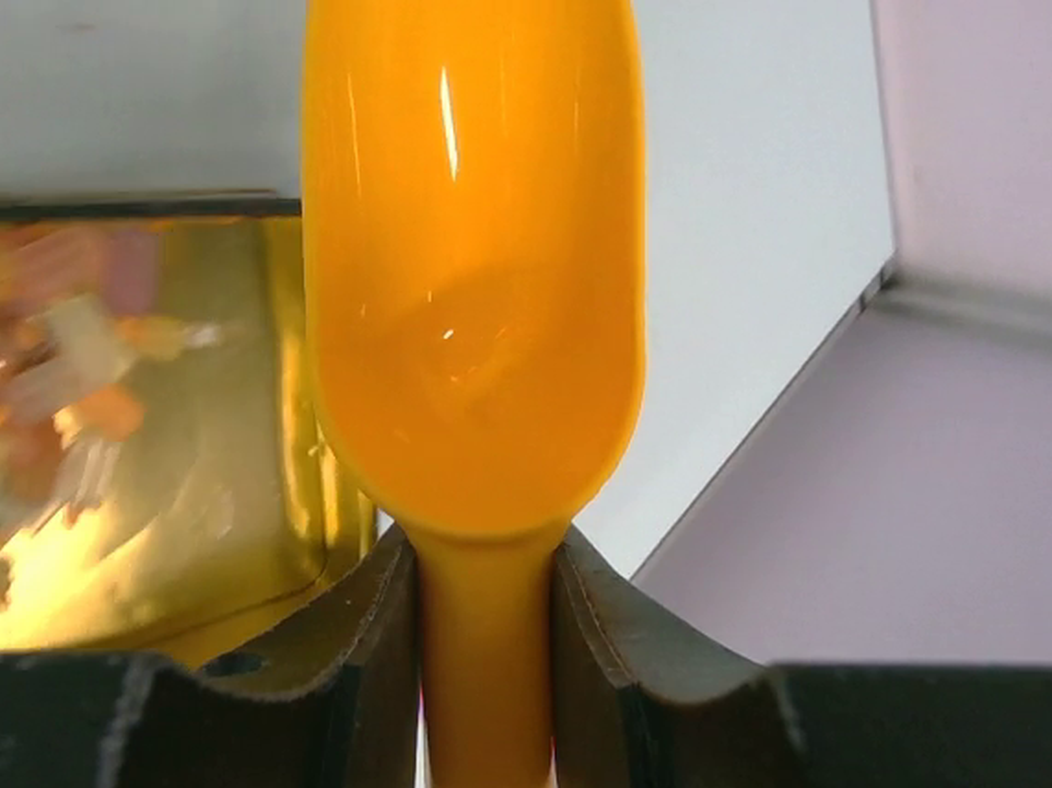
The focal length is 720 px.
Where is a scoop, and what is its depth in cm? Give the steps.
Pixel: (472, 129)
Edge pixels: (330, 441), (627, 441)
Size in pixels = 627 - 330 = 297 px
Physical size ≈ 4.8 cm
Distance from the camera = focal length * physical size / size in pixels = 720 * 4.8 / 297 = 11.6 cm
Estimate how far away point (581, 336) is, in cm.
11.8
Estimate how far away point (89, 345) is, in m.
0.223
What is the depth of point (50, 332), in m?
0.214
